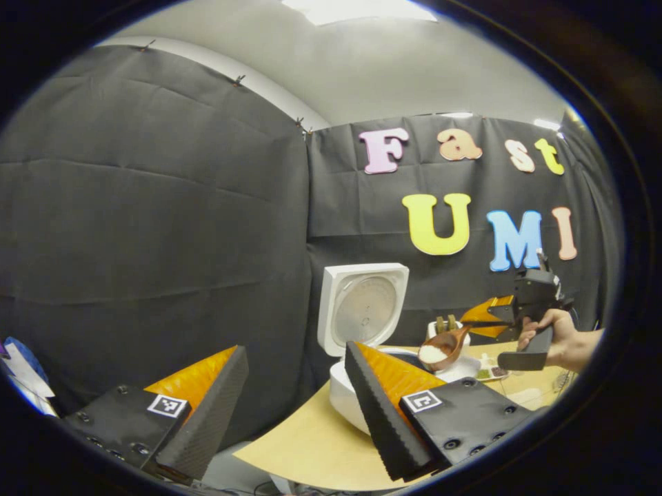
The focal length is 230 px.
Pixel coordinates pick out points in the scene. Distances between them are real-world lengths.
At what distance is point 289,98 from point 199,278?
9.138ft

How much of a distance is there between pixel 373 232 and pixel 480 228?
571 millimetres

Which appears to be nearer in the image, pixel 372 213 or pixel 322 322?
pixel 322 322

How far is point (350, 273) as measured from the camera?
1.562 feet

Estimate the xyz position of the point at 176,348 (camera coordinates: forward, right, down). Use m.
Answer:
(0.514, -0.487, 0.381)

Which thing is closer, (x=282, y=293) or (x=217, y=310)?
(x=217, y=310)

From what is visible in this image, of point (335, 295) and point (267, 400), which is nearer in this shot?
point (335, 295)

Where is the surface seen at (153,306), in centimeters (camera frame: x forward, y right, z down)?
(47.0, -51.2, 19.8)

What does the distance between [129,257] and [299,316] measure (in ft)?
2.948

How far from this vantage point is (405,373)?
0.099 m

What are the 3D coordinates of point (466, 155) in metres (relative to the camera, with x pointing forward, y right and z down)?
(0.944, 0.771, -0.564)

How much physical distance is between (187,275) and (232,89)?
102.2cm

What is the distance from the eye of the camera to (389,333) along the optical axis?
60.3cm

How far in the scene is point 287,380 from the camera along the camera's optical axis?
98.4 cm

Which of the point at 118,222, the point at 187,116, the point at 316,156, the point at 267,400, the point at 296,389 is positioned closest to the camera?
the point at 118,222

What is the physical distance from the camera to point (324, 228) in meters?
1.222

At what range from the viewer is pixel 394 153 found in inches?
44.50

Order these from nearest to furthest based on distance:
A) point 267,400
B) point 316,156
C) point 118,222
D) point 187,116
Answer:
point 118,222, point 187,116, point 267,400, point 316,156

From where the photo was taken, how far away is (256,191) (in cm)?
92.3

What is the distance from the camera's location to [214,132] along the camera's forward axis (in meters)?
0.678

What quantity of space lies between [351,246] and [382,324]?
60.7 cm

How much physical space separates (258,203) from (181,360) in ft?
2.630

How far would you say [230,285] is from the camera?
766mm
